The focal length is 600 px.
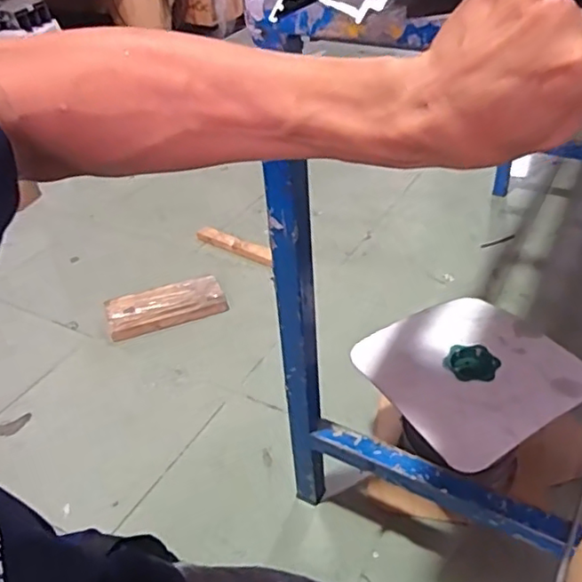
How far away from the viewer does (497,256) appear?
162.8 centimetres

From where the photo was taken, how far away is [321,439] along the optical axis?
0.91m

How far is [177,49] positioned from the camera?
0.34m

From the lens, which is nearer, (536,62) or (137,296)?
(536,62)

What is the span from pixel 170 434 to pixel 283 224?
648 mm

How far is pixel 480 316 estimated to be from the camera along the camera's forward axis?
3.523ft

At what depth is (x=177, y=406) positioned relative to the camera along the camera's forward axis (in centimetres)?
125.5

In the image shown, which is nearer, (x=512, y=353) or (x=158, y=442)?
(x=512, y=353)

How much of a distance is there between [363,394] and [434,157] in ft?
3.09

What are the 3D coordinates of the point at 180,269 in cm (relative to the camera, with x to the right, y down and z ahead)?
(-30.6, -5.9, 168.9)

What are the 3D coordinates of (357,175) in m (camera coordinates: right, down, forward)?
(0.218, -0.374, 1.960)

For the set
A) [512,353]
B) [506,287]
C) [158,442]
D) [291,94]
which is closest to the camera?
[291,94]

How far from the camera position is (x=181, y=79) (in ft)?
1.08

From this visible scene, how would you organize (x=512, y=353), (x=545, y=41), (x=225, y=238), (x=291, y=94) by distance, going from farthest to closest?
(x=225, y=238)
(x=512, y=353)
(x=291, y=94)
(x=545, y=41)

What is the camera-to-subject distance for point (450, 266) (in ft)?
5.57

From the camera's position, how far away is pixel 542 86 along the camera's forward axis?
27.1cm

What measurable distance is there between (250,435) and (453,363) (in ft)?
1.40

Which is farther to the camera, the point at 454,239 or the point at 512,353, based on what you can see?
the point at 454,239

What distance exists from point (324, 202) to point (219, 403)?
905mm

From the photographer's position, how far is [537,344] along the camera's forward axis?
1.01 m

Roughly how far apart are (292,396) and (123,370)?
24.00 inches

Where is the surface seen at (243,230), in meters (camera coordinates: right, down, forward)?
(-0.146, -0.189, 1.906)

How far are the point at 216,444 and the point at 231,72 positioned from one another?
94.0cm
